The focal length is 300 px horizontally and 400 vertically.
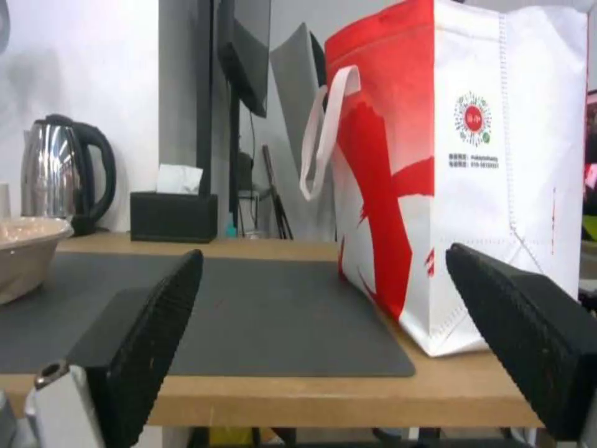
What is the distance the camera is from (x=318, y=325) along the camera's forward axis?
0.387m

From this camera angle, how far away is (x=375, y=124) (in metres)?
0.337

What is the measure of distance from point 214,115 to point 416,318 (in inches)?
39.02

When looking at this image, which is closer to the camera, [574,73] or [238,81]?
[574,73]

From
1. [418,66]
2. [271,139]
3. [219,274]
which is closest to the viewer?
[418,66]

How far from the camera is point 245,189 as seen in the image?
6.650 feet

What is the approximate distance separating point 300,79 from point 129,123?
3.771 ft

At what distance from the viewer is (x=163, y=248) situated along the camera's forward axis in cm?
72.6

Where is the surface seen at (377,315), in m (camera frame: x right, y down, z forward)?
(0.106, 0.097, 0.417)

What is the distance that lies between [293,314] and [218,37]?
697 mm

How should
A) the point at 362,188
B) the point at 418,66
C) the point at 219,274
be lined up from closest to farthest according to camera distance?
the point at 418,66 → the point at 362,188 → the point at 219,274

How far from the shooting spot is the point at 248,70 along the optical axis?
1.093m

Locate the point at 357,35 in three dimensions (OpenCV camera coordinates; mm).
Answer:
(64, -157, 336)

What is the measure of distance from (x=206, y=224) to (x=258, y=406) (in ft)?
1.954

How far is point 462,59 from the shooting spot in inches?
12.23

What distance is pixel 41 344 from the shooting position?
31.4 cm

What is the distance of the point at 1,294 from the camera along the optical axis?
1.243 feet

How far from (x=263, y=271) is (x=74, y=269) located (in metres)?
0.340

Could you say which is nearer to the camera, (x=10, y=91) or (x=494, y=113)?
(x=494, y=113)

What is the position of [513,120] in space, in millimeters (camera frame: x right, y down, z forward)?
(227, -82, 320)

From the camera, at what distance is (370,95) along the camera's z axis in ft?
1.105

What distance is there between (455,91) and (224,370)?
0.312 metres

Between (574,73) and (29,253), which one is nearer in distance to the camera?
(574,73)
